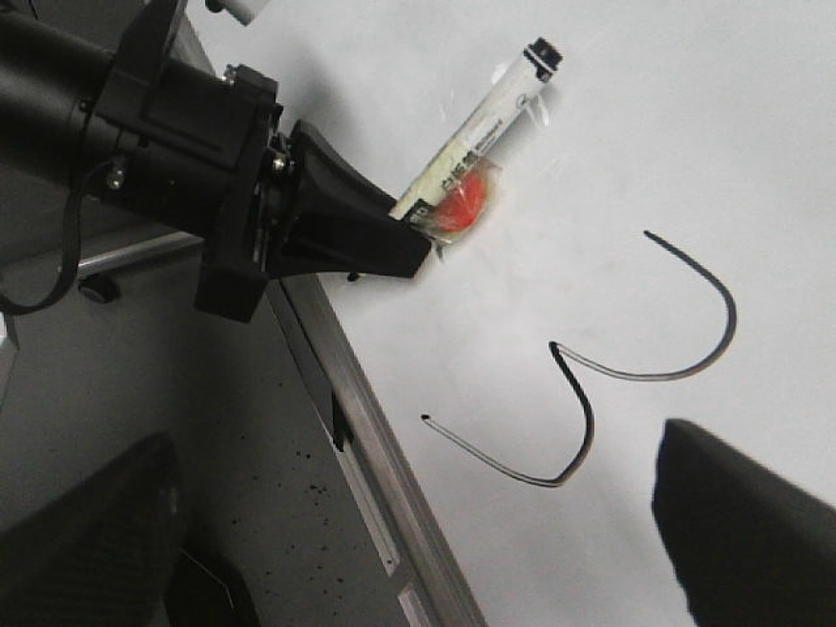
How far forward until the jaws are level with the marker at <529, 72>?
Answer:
~19 cm
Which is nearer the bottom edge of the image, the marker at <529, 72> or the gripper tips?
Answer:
The gripper tips
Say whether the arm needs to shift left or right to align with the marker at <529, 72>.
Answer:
Right
